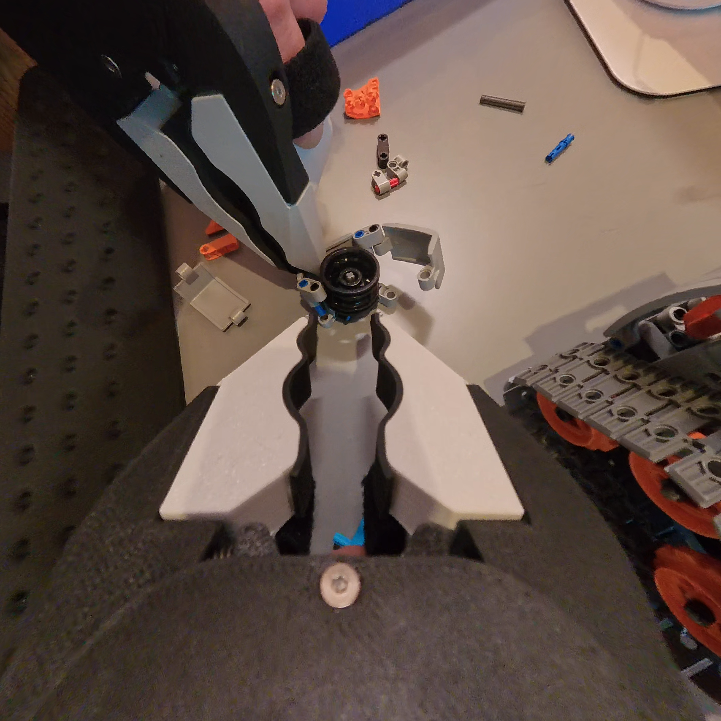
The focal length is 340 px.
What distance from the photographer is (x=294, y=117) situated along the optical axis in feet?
0.377

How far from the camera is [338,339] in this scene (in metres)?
0.198

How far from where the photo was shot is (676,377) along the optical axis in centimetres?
12.5

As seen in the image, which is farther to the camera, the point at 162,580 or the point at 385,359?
the point at 385,359

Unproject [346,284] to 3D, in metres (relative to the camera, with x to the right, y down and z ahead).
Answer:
(-0.008, -0.039, 0.171)

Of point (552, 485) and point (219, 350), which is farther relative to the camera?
point (219, 350)

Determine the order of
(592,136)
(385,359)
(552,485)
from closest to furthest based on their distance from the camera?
1. (552,485)
2. (385,359)
3. (592,136)

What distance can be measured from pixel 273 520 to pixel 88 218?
243 millimetres

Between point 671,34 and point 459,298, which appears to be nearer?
point 459,298

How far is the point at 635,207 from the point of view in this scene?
215 mm

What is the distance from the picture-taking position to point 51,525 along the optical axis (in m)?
0.155

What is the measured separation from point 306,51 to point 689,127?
0.273 m

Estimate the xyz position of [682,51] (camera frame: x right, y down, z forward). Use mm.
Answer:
(229, -221, 247)

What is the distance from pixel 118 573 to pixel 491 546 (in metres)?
0.061

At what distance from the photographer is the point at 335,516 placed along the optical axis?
0.171 meters

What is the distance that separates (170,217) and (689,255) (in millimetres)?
327

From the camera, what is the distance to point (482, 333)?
0.196 m

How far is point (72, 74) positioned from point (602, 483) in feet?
0.858

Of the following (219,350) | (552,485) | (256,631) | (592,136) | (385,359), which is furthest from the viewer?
(592,136)

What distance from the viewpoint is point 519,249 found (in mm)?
210

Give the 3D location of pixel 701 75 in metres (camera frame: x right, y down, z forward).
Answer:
(0.233, -0.196, 0.239)

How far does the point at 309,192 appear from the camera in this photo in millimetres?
132

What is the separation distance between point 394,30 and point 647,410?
13.35 inches
